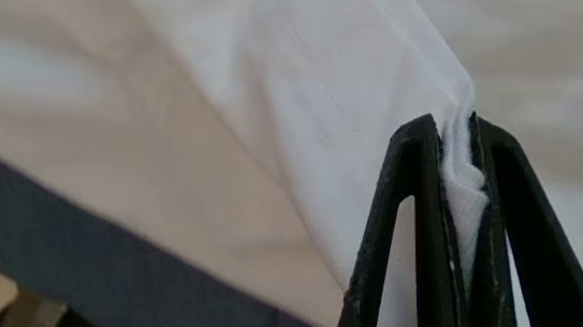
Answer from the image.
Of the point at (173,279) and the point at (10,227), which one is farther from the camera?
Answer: the point at (10,227)
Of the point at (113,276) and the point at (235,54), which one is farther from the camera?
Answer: the point at (113,276)
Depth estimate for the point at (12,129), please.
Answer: around 9.8 inches
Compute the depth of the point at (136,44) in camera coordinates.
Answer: around 9.2 inches
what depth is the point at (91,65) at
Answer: around 9.6 inches
